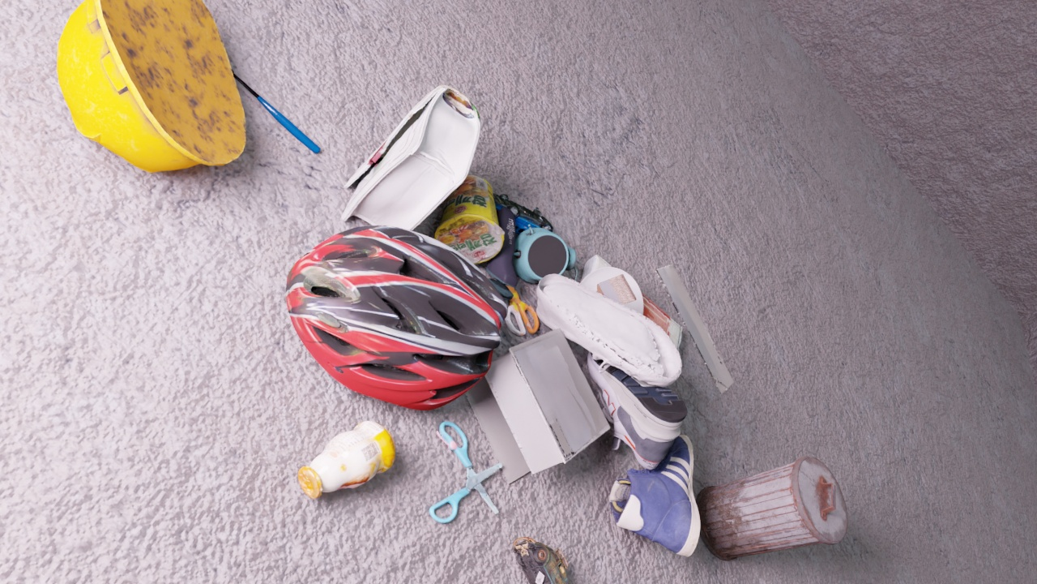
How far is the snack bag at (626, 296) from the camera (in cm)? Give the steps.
Edge pixels: (584, 264), (682, 331)
Real size parallel to the image plane ≈ 20.7 cm
Size in the image = √((682 - 584)² + (331 - 264)²) = 119 px
Focal length ≈ 740 px
Distance from the camera = focal length · real size / size in the image = 740 · 20.7 / 119 = 128.7 cm
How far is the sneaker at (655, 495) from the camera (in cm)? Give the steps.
Edge pixels: (682, 434), (682, 556)
Real size parallel to the image plane ≈ 18.4 cm
Size in the image = 556 - 434 = 122 px
Distance from the camera = focal length · real size / size in the image = 740 · 18.4 / 122 = 111.6 cm
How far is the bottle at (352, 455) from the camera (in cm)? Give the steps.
Edge pixels: (299, 485), (392, 438)
Real size parallel to the image plane ≈ 11.5 cm
Size in the image = √((392 - 299)² + (485 - 438)²) = 104 px
Distance from the camera = focal length · real size / size in the image = 740 · 11.5 / 104 = 81.8 cm
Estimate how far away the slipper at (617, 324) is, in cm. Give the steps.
Edge pixels: (535, 290), (681, 371)
Real size parallel to the image plane ≈ 24.7 cm
Size in the image = √((681 - 535)² + (371 - 290)²) = 167 px
Distance from the camera = focal length · real size / size in the image = 740 · 24.7 / 167 = 109.4 cm
